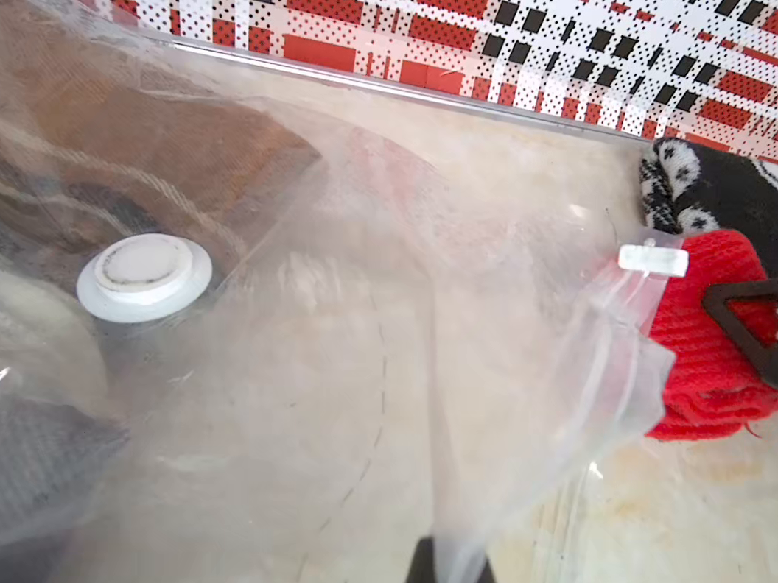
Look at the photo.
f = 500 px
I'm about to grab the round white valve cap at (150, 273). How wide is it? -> 4.6cm
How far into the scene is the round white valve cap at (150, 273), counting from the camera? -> 26.6cm
